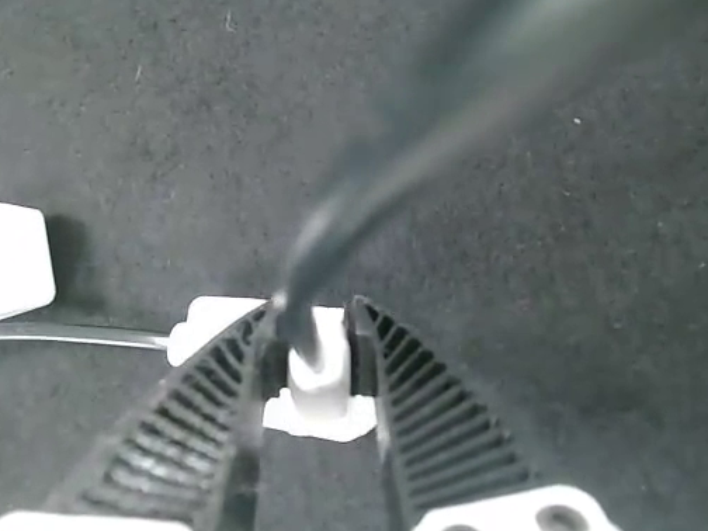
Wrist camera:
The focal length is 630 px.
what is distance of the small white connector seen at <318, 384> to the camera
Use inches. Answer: Around 4.7 in.
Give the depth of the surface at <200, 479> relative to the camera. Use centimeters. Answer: I'd estimate 8.8 cm.
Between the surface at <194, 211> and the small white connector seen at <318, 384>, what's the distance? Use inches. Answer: Best guess: 3.4 in.
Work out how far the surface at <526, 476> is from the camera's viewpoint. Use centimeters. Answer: Maybe 8.7 cm.
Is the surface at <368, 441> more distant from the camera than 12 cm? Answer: Yes
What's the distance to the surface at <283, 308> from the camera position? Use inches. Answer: 4.9 in or so.
